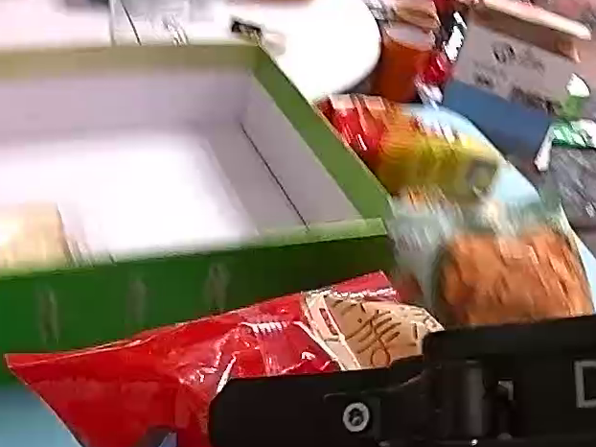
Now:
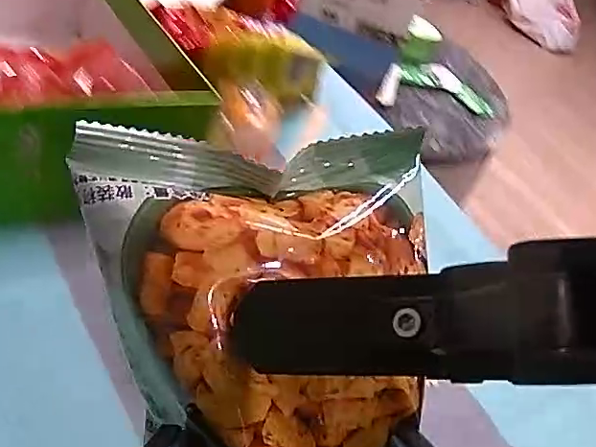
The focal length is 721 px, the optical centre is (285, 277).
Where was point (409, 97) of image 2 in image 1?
[562, 159]
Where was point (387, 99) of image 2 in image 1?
[543, 163]
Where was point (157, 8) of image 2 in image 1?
[328, 108]
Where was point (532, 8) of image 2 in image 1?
out of view
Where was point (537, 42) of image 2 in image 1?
out of view
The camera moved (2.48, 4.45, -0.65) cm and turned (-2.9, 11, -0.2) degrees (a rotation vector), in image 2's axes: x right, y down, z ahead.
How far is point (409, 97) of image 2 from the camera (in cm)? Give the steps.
Same point in image 1: (562, 159)
Lens distortion: too large to triangulate
Estimated depth ≈ 104.0 cm
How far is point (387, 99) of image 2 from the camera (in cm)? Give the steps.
Same point in image 1: (543, 163)
Lens distortion: too large to triangulate
Estimated depth ≈ 98.3 cm
